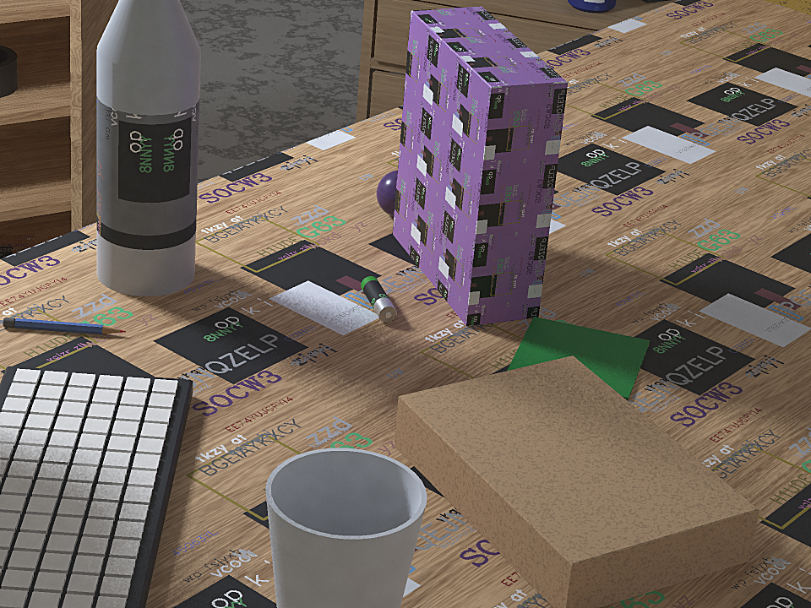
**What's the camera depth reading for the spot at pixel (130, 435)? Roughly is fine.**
1.3 meters

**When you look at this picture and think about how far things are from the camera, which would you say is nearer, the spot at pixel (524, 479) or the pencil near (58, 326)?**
the spot at pixel (524, 479)

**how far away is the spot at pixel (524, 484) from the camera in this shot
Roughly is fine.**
1.2 meters

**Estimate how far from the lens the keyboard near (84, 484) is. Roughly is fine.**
1.2 meters

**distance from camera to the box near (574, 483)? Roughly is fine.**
1.2 meters

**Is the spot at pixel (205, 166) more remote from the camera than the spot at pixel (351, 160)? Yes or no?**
yes

